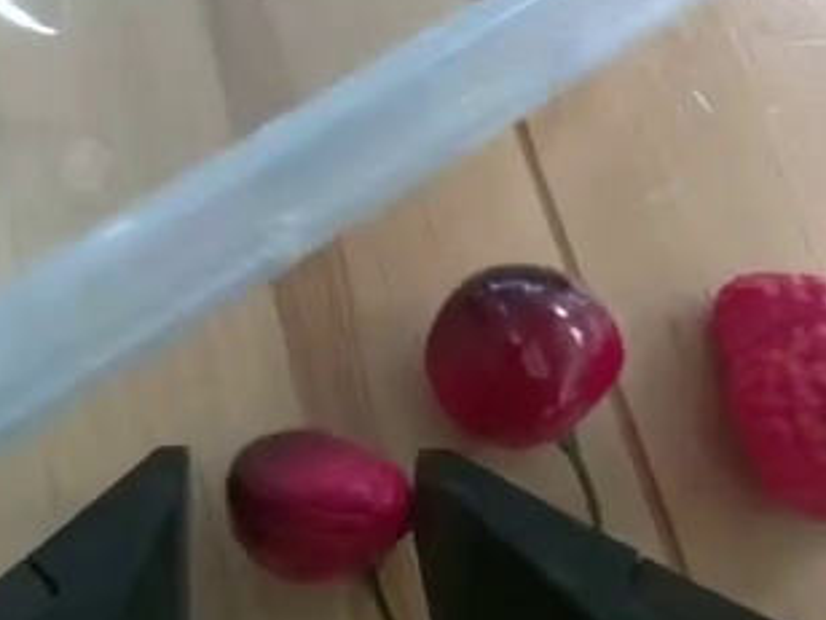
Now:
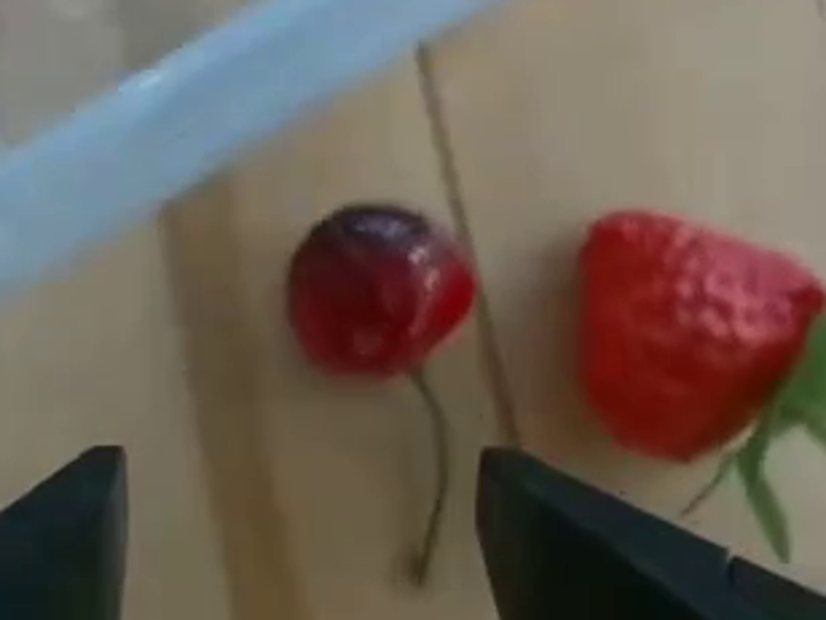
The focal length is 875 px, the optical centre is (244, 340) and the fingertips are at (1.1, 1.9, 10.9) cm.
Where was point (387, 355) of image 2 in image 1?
[536, 419]
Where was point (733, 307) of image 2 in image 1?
out of view
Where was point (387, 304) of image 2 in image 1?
[535, 365]
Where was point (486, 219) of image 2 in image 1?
[608, 294]
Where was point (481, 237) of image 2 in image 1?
[612, 308]
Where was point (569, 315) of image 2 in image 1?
[705, 383]
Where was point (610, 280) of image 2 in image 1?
[760, 336]
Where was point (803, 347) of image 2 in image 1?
out of view
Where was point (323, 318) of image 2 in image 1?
[465, 382]
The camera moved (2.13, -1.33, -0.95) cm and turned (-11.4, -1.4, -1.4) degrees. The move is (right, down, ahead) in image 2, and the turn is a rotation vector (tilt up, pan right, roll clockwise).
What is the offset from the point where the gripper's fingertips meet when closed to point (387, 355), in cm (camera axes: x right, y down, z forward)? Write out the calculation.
In image 1: (536, 419)
Lens distortion: small
With the camera's turn undone = (536, 419) rotated by (11.4, 1.4, 1.4) degrees = (560, 252)
Parallax in x = 560 - 387 = 173 px
Pixels from centre = 560 - 244 = 316 px
Depth = (focal length × move right - pixels from centre × move ahead) / parallax = (875 × 2.13 - 316 × (-0.95)) / 173 = (1863.75 - (-300.2)) / 173 = 2163.95 / 173 = 12.5 cm
Right of the camera = (x - centre x) × depth / focal length = (387 - 244) × 12.5 / 875 = 2.0 cm
Down from the camera = (y - centre y) × depth / focal length = (355 - 340) × 12.5 / 875 = 0.2 cm
Offset = (right, down, depth) - fingertips = (2.0, 0.2, 12.5) - (1.1, 1.9, 10.9) = (0.9, -1.7, 1.6) cm
Would closing now pinch that exact spot? no
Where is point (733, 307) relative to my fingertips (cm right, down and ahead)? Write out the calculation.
In image 1: out of view, so can't triangulate
Depth by eye ≈ 11.6 cm
Right of the camera = (x - centre x) × depth / focal length = (733 - 244) × 11.6 / 875 = 6.5 cm
Down from the camera = (y - centre y) × depth / focal length = (307 - 340) × 11.6 / 875 = -0.4 cm
Offset = (right, down, depth) - fingertips = (6.5, -0.4, 11.6) - (1.1, 1.9, 10.9) = (5.4, -2.3, 0.7) cm
Would closing now pinch that exact spot? no
